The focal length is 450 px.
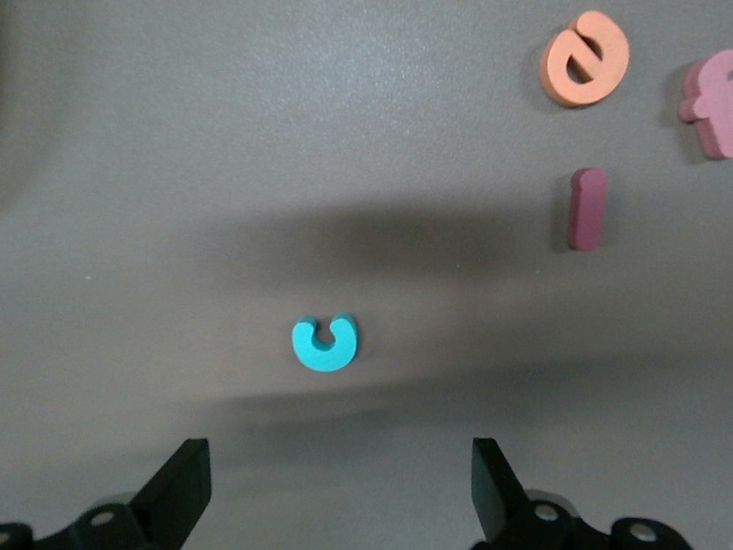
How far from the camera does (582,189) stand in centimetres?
15.2

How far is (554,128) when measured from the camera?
152mm

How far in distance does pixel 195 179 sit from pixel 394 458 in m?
0.138

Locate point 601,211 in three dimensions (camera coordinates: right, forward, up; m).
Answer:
(0.081, 0.154, 0.024)

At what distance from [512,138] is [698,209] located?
7.2cm

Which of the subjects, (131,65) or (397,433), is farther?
(397,433)

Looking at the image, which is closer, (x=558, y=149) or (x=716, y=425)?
(x=558, y=149)

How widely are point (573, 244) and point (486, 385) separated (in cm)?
6.4

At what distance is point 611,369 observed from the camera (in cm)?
17.5

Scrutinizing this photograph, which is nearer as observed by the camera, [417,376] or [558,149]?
[558,149]

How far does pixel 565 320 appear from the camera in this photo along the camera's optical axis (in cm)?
17.1

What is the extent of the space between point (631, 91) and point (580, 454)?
14.2cm

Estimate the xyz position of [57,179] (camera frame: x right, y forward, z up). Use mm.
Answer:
(-116, 163, 37)

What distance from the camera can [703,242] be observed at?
161 millimetres

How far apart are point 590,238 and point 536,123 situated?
0.147 feet

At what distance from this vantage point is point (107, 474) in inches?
7.77

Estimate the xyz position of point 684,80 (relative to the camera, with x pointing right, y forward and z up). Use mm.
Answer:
(105, 147, 66)

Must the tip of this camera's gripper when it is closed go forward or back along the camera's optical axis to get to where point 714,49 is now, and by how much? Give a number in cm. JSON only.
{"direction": "back", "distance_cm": 2.0}

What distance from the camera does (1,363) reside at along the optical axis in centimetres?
18.4

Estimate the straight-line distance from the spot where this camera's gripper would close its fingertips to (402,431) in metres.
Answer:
0.032

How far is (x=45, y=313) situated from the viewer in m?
0.178

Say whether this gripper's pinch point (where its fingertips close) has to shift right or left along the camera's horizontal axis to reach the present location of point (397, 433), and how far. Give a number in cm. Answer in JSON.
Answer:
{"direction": "right", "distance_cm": 2.2}

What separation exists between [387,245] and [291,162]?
0.151 feet

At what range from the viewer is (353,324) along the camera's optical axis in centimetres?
17.0

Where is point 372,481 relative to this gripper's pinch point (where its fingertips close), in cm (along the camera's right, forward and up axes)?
(1.2, 2.9, -2.6)
